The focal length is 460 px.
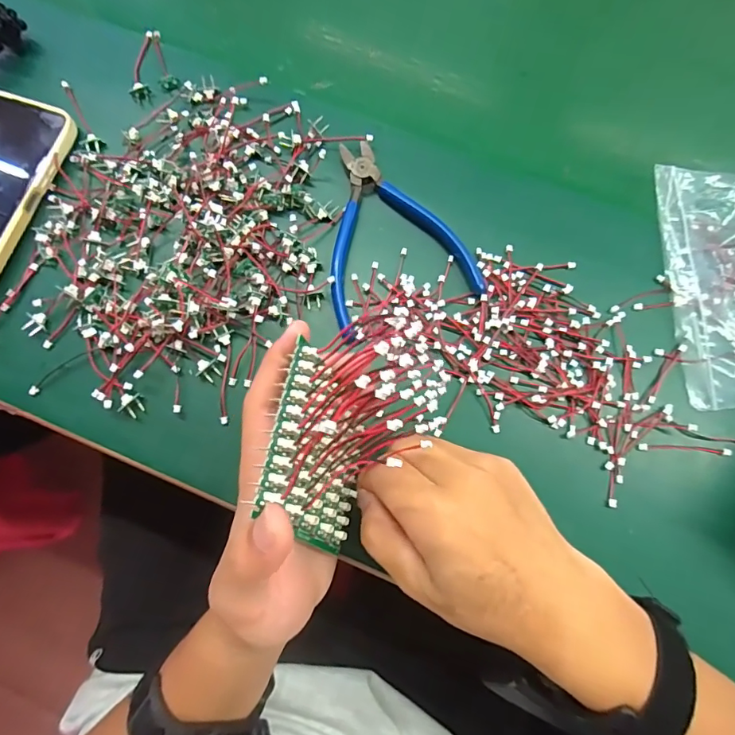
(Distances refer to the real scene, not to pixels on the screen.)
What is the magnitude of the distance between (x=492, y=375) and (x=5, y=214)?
1.151 ft

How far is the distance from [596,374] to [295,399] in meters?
0.210

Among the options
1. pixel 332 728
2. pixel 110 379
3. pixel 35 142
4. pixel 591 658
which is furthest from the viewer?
pixel 332 728

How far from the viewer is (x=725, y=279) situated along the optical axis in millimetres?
321

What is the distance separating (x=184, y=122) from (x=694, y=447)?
1.396ft

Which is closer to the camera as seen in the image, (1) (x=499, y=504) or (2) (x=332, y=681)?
(1) (x=499, y=504)

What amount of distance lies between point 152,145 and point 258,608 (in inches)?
12.90

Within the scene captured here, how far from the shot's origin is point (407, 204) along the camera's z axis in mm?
331

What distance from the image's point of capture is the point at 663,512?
0.291 m

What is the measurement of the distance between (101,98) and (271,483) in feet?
1.137

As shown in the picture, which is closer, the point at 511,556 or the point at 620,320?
the point at 511,556

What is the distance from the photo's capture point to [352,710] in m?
0.366

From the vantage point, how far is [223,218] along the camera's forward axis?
1.039ft

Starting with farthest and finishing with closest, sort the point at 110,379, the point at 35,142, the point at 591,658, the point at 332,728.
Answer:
the point at 332,728 → the point at 35,142 → the point at 110,379 → the point at 591,658

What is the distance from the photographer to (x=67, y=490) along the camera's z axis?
948mm

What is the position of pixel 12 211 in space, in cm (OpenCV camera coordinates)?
(-24.6, -10.8, 32.1)

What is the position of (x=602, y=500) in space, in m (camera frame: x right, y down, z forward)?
(0.149, 0.084, 0.293)

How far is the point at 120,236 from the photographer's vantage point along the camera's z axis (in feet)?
1.075

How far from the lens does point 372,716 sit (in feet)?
1.189

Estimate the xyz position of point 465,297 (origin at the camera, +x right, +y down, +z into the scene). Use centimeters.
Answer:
(6.8, -4.8, 32.1)

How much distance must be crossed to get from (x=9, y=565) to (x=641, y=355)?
1.197 meters

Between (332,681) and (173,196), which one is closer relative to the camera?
(173,196)

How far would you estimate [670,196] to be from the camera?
0.342 metres
